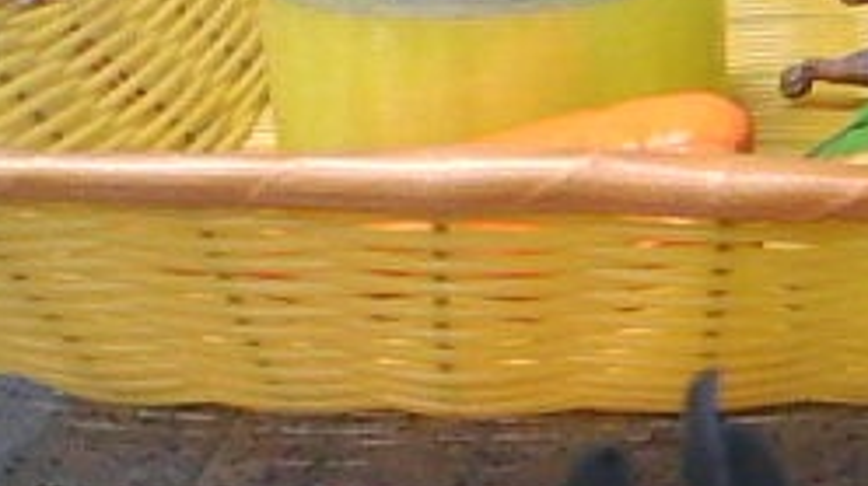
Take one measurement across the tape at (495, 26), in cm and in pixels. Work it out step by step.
Actual span ≈ 10.2 cm
Edges: (265, 43), (722, 8)
Apparent span = √((722 - 265)² + (43 - 8)²) = 458 px
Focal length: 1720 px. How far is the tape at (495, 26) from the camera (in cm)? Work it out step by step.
Distance = focal length × actual span / apparent span = 1720 × 10.2 / 458 = 38.3 cm
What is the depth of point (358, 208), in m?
0.272
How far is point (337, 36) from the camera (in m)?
0.366
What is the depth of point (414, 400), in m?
0.310
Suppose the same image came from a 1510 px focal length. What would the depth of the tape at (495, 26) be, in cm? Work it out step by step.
Distance = focal length × actual span / apparent span = 1510 × 10.2 / 458 = 33.6 cm
